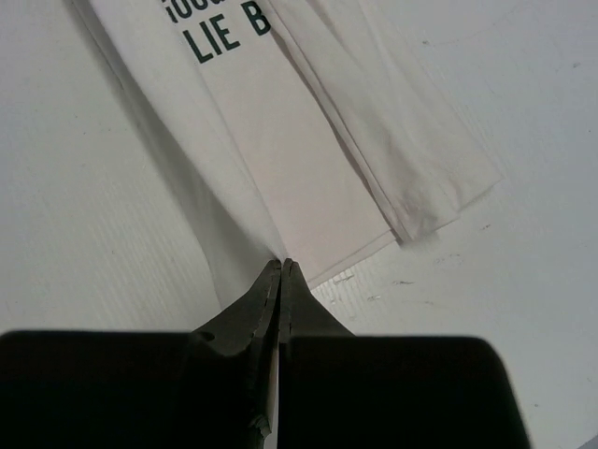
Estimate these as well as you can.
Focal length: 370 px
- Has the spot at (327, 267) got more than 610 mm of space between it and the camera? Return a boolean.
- false
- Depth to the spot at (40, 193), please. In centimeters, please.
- 25.2 cm
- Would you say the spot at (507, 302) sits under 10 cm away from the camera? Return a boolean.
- false
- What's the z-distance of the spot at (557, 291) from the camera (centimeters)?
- 27.9 cm
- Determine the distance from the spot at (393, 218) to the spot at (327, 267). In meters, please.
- 0.062 m
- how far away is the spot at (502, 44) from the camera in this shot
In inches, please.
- 11.9 in
